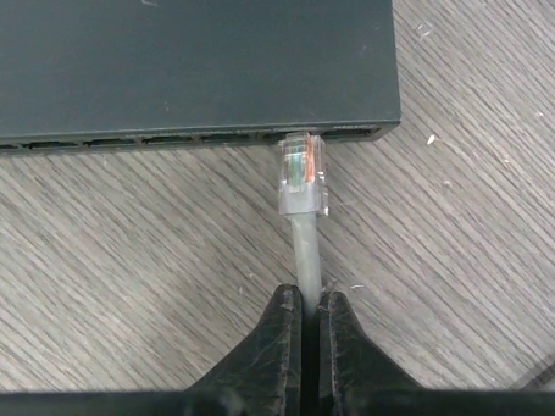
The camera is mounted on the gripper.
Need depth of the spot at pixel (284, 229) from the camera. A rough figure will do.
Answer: 15 centimeters
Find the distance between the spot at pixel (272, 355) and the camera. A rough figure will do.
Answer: 9 centimeters
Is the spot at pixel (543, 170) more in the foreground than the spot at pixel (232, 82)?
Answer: no
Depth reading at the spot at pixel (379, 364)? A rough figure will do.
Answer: 9 centimeters
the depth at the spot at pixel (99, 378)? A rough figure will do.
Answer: 15 centimeters
